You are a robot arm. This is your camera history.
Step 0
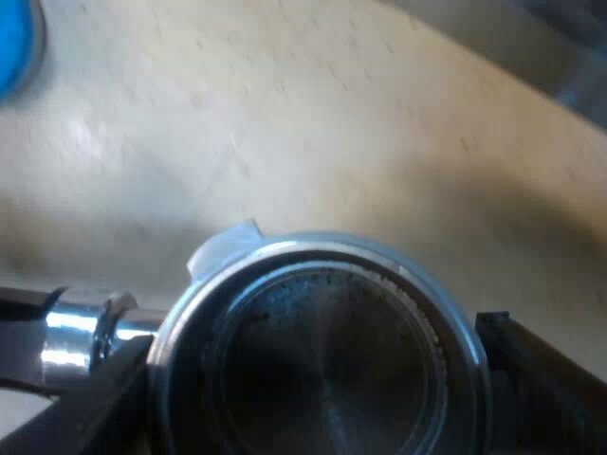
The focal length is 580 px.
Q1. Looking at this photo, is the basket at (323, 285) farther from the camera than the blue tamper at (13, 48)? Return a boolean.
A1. false

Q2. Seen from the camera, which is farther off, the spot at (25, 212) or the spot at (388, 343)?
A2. the spot at (25, 212)

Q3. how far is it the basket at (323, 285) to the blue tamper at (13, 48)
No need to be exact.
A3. about 126 millimetres

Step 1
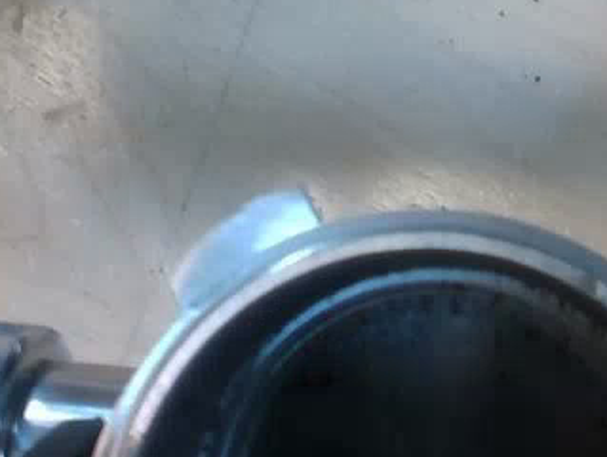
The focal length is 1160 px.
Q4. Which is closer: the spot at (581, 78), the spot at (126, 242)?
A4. the spot at (581, 78)

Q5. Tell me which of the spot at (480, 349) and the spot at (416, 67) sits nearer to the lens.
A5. the spot at (480, 349)

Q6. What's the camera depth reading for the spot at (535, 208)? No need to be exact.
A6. about 245 millimetres

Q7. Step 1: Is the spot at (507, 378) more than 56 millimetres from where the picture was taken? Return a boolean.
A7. true

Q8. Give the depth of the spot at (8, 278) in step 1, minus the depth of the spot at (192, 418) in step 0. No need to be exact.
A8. 193 millimetres

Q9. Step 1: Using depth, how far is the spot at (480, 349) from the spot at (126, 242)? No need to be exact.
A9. about 179 millimetres

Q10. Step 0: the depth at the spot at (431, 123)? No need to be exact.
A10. about 161 millimetres

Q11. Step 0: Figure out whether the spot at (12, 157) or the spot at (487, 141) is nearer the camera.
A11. the spot at (487, 141)

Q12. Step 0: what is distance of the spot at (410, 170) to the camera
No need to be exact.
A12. about 164 millimetres

